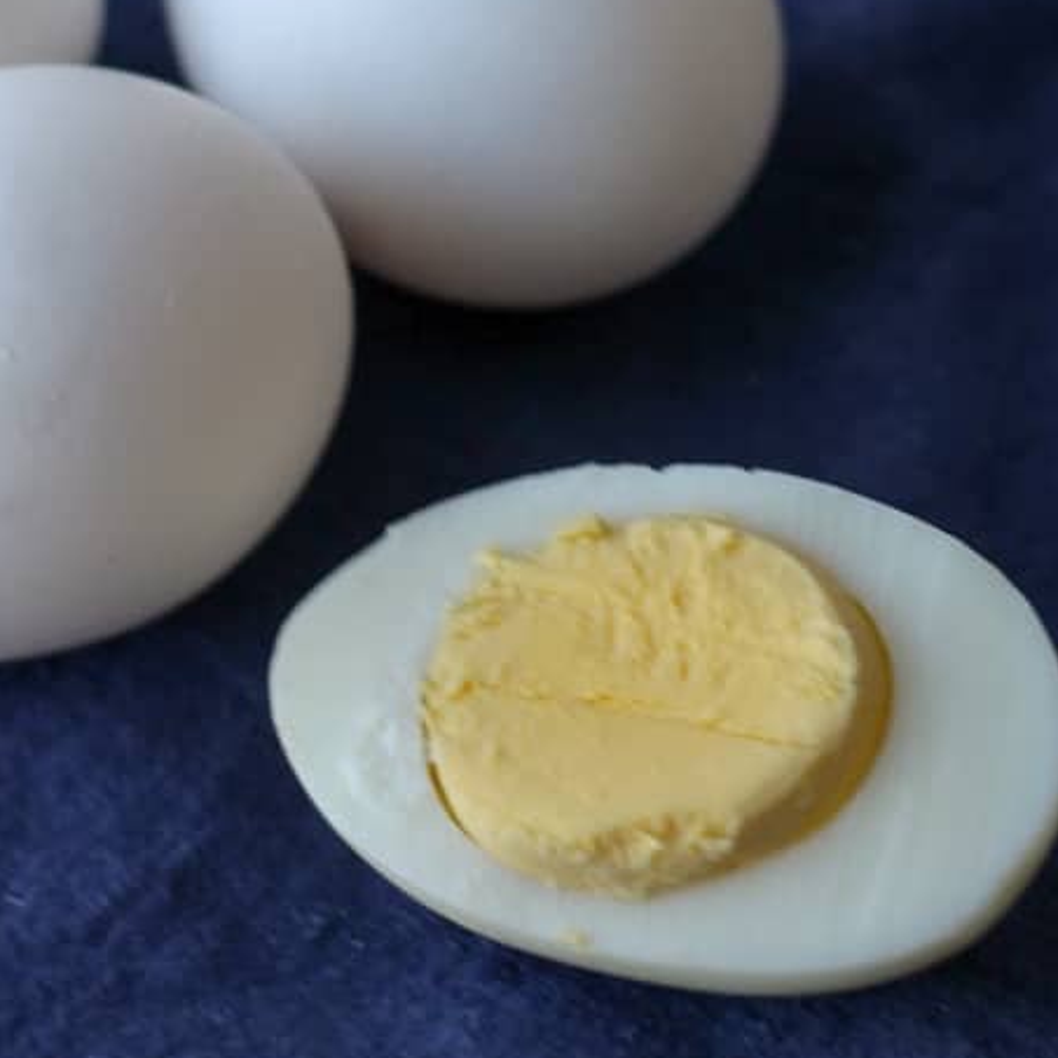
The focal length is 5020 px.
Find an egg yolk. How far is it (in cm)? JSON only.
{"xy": [649, 705], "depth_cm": 35.8}
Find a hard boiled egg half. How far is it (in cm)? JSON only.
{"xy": [684, 726], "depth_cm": 35.5}
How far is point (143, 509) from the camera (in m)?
0.366
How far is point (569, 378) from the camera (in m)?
0.402
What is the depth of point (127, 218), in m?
0.369
